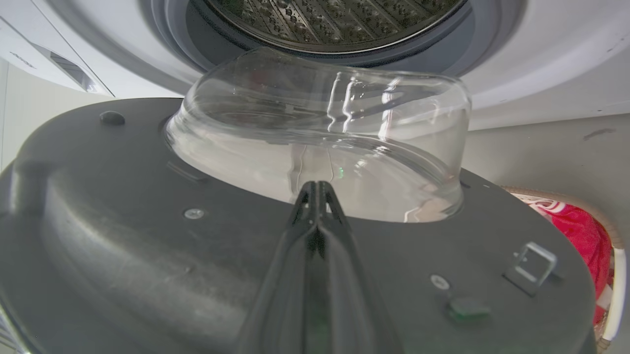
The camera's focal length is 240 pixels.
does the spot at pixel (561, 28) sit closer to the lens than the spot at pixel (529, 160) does Yes
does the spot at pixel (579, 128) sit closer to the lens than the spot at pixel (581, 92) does No
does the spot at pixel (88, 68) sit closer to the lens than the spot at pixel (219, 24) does Yes
